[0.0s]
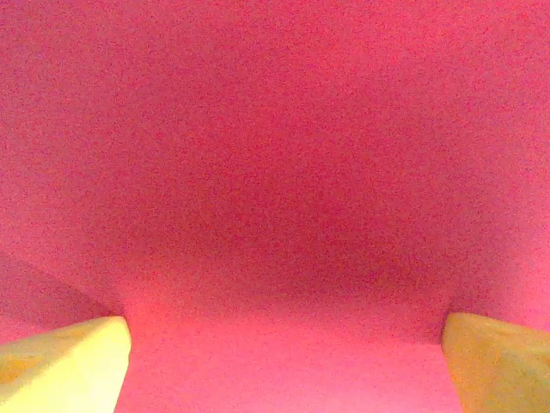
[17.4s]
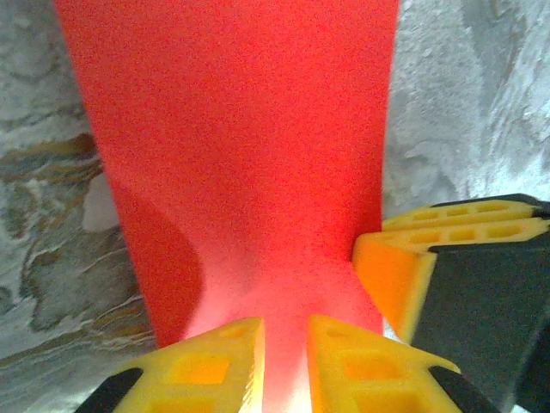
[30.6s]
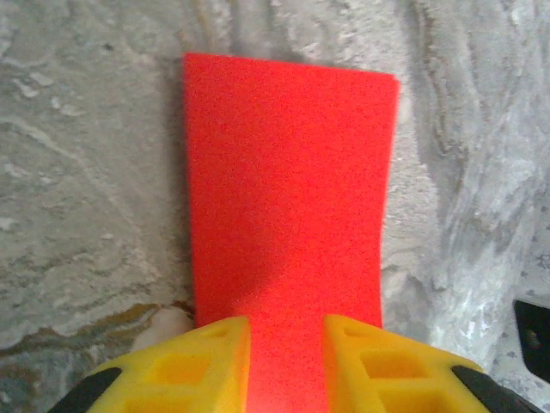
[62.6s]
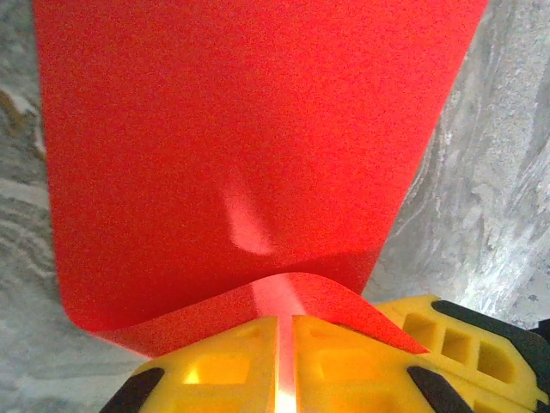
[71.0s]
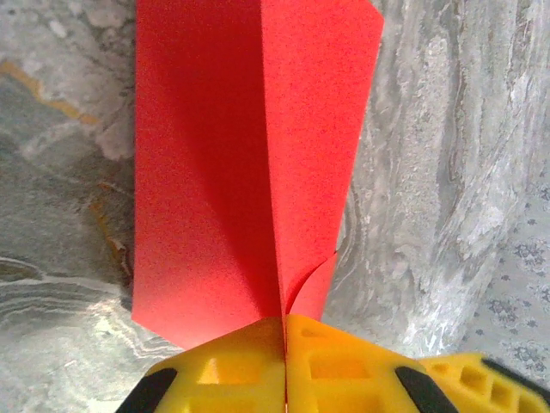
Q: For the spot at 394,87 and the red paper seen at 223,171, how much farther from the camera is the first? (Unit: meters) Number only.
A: 0.056
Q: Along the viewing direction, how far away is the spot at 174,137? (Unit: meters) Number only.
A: 0.084
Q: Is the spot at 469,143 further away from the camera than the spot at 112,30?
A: Yep.
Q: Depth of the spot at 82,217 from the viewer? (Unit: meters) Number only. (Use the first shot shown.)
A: 0.080
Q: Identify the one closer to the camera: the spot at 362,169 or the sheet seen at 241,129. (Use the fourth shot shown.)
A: sheet seen at 241,129
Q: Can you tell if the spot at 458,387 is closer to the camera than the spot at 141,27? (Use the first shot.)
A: Nope.
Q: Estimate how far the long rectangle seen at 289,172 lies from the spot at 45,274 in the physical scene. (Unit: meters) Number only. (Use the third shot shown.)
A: 0.063
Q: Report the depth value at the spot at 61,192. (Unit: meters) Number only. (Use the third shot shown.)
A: 0.063
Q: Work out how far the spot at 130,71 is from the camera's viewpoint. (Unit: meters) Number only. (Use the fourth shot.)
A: 0.048
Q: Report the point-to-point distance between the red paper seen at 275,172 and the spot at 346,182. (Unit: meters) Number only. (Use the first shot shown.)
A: 0.016
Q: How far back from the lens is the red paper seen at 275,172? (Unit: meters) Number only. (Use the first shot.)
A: 0.076
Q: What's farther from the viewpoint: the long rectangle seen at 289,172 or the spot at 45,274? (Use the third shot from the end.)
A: long rectangle seen at 289,172
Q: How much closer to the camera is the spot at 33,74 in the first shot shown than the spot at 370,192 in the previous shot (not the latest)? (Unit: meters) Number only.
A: 0.037
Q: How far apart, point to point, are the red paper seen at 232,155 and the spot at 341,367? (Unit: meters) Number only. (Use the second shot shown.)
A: 0.054
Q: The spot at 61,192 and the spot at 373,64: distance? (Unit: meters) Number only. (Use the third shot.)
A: 0.107
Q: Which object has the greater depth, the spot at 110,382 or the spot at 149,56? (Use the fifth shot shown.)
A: spot at 110,382
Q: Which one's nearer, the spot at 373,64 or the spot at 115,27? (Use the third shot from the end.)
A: spot at 115,27
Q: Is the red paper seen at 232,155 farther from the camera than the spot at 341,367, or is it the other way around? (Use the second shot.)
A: red paper seen at 232,155
